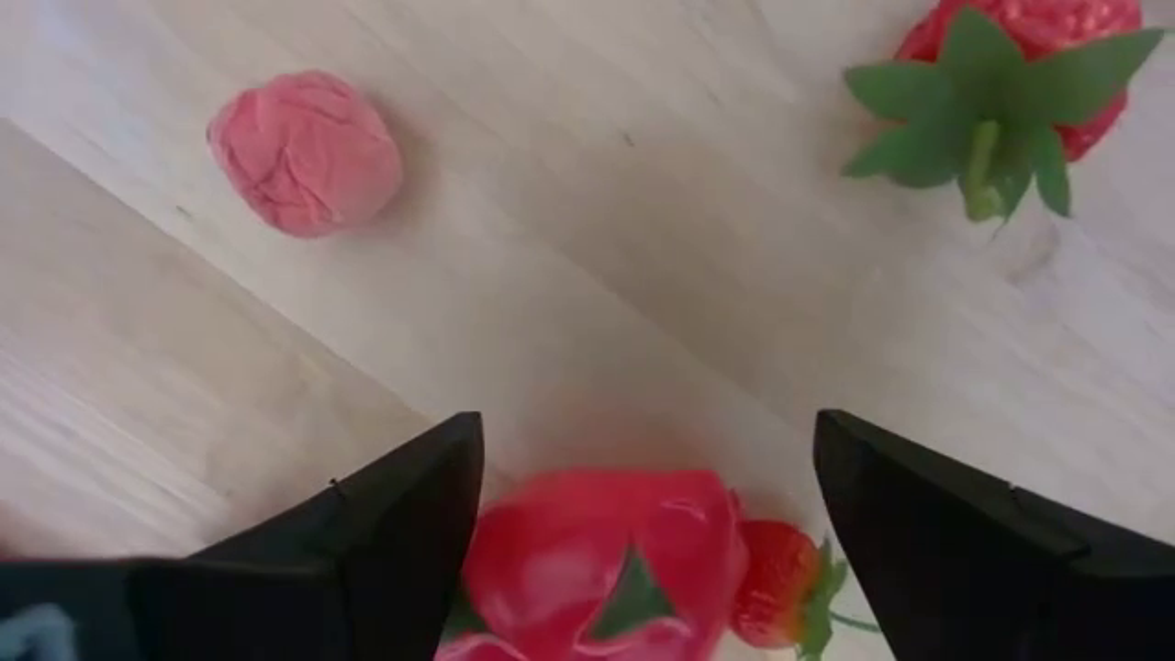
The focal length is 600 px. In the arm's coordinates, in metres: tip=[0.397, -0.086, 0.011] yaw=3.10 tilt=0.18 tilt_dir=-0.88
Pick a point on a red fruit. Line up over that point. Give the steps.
Red fruit: pixel (606, 562)
Where the gripper would land: (647, 435)
Gap right in the image ≈ -0.006 m
Gap up in the image ≈ -0.009 m
Image right, in the arm's axes = (cos(yaw), sin(yaw)) = (cos(3.10), sin(3.10)) = (-0.999, 0.042)
Image up, in the arm's axes = (-sin(yaw), cos(yaw)) = (-0.042, -0.999)
Move = gap right × image right + gap up × image up = -0.006 × (-0.999, 0.042) + (-0.009) × (-0.042, -0.999) = (0.006, 0.009) m
Target = tip + move = (0.397, -0.086) + (0.006, 0.009) = (0.403, -0.077) m
Length of the move = √(0.006² + 0.009²) = 0.011 m
Lined up already (within 0.02 m)? 0.011 < 0.02, so yes
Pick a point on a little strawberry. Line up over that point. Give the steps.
Little strawberry: pixel (781, 579)
Where the gripper would land: (647, 435)
Gap right in the image ≈ 0.026 m
Gap up in the image ≈ -0.030 m
Image right, in the arm's axes = (cos(yaw), sin(yaw)) = (cos(3.10), sin(3.10)) = (-0.999, 0.042)
Image up, in the arm's axes = (-sin(yaw), cos(yaw)) = (-0.042, -0.999)
Move = gap right × image right + gap up × image up = 0.026 × (-0.999, 0.042) + (-0.030) × (-0.042, -0.999) = (-0.025, 0.031) m
Target = tip + move = (0.397, -0.086) + (-0.025, 0.031) = (0.372, -0.055) m
Length of the move = √((-0.025)² + 0.031²) = 0.040 m
Lined up already (within 0.02 m)? 0.040 ≥ 0.02, so no
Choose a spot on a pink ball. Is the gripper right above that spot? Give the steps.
Pink ball: pixel (307, 151)
Where the gripper would land: (647, 435)
Gap right in the image ≈ -0.056 m
Gap up in the image ≈ 0.050 m
Image right, in the arm's axes = (cos(yaw), sin(yaw)) = (cos(3.10), sin(3.10)) = (-0.999, 0.042)
Image up, in the arm's axes = (-sin(yaw), cos(yaw)) = (-0.042, -0.999)
Move = gap right × image right + gap up × image up = -0.056 × (-0.999, 0.042) + 0.050 × (-0.042, -0.999) = (0.054, -0.052) m
Target = tip + move = (0.397, -0.086) + (0.054, -0.052) = (0.451, -0.138) m
Length of the move = √(0.054² + (-0.052)²) = 0.075 m
Lined up (within 0.02 m)? 0.075 ≥ 0.02, so no
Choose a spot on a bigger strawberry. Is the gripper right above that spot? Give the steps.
Bigger strawberry: pixel (1003, 74)
Where the gripper would land: (647, 435)
Gap right in the image ≈ 0.047 m
Gap up in the image ≈ 0.060 m
Image right, in the arm's axes = (cos(yaw), sin(yaw)) = (cos(3.10), sin(3.10)) = (-0.999, 0.042)
Image up, in the arm's axes = (-sin(yaw), cos(yaw)) = (-0.042, -0.999)
Move = gap right × image right + gap up × image up = 0.047 × (-0.999, 0.042) + 0.060 × (-0.042, -0.999) = (-0.049, -0.058) m
Target = tip + move = (0.397, -0.086) + (-0.049, -0.058) = (0.348, -0.144) m
Length of the move = √((-0.049)² + (-0.058)²) = 0.076 m
Lined up (within 0.02 m)? 0.076 ≥ 0.02, so no
